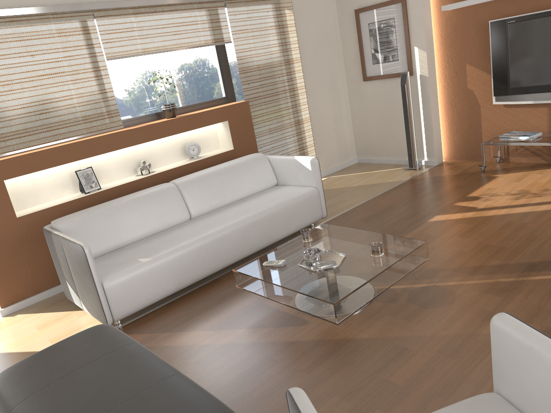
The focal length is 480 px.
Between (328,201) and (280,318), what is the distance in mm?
2400

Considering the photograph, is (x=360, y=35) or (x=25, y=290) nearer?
(x=25, y=290)

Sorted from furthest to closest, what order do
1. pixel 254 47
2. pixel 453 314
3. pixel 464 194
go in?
pixel 254 47, pixel 464 194, pixel 453 314

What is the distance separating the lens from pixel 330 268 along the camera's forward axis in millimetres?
2908

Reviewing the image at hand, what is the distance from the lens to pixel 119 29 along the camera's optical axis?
4.34 m

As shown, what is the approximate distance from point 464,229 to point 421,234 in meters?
0.34

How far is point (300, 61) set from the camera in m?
5.85

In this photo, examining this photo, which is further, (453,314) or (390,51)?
(390,51)

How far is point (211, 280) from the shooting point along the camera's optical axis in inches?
149

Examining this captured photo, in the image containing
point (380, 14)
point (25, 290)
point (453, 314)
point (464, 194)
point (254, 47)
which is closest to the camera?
point (453, 314)

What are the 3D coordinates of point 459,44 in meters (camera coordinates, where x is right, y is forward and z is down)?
(2.10, 5.43, -1.84)

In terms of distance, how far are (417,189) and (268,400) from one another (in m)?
3.37

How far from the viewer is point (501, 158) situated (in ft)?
18.0

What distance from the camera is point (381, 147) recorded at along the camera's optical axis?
6392 millimetres

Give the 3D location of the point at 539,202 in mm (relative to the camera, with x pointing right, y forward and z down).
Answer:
(2280, 4113, -35)

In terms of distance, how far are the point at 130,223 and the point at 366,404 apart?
2.44 metres

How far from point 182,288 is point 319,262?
3.84 ft

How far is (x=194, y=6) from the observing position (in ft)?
15.8

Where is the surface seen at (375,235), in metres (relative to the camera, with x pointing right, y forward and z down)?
(0.69, 3.28, 0.20)

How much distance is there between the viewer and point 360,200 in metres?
5.08

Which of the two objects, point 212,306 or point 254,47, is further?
point 254,47

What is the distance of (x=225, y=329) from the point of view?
303cm

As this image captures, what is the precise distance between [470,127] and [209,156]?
309 cm
